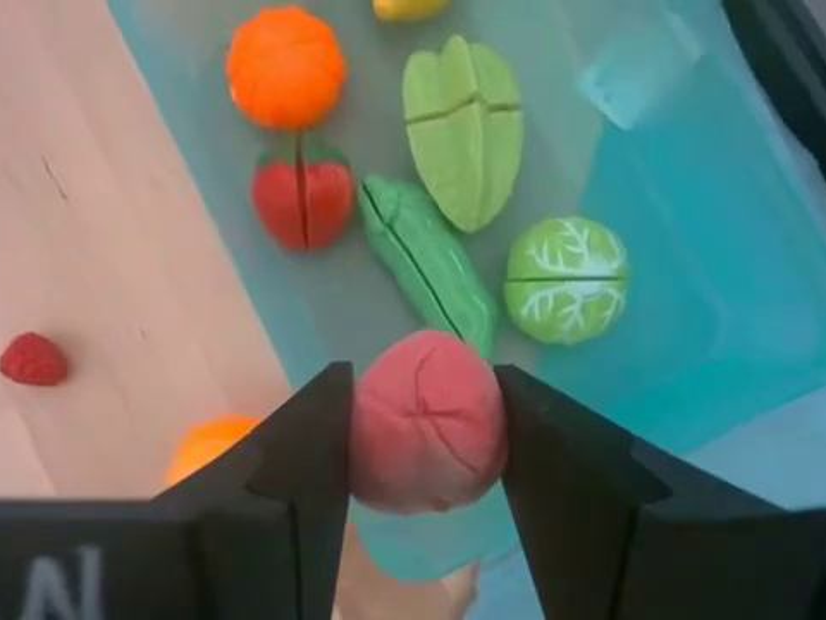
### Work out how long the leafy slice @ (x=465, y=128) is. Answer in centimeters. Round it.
8cm.

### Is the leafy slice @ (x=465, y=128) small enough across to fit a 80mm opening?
Yes.

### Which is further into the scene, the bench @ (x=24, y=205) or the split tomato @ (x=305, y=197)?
The bench.

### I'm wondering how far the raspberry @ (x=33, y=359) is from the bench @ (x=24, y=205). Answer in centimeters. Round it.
8cm.

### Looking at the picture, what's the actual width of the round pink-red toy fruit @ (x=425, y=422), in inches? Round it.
1in.

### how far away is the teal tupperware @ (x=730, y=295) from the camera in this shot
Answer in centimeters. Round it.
25cm.

